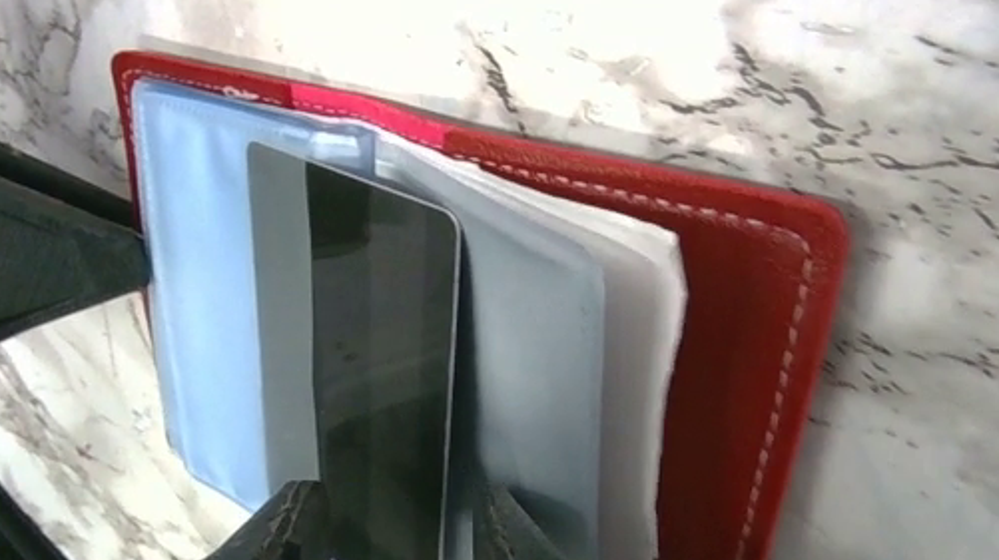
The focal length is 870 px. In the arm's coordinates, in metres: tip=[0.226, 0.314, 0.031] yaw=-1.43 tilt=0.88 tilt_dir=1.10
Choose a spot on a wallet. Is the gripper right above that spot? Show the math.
Wallet: pixel (708, 371)
Spot straight below the gripper: (424, 489)
Offset right in the image ≈ 0.045 m
Offset up in the image ≈ 0.033 m
Image right, in the arm's axes = (cos(yaw), sin(yaw)) = (cos(-1.43), sin(-1.43)) = (0.140, -0.990)
Image up, in the arm's axes = (-sin(yaw), cos(yaw)) = (0.990, 0.140)
Move = offset right × image right + offset up × image up = 0.045 × (0.140, -0.990) + 0.033 × (0.990, 0.140) = (0.039, -0.040) m
New position = tip + move = (0.226, 0.314) + (0.039, -0.040) = (0.265, 0.274) m
Distance to move = √(0.039² + (-0.040)²) = 0.056 m
Lined up (within 0.02 m)? 0.056 ≥ 0.02, so no
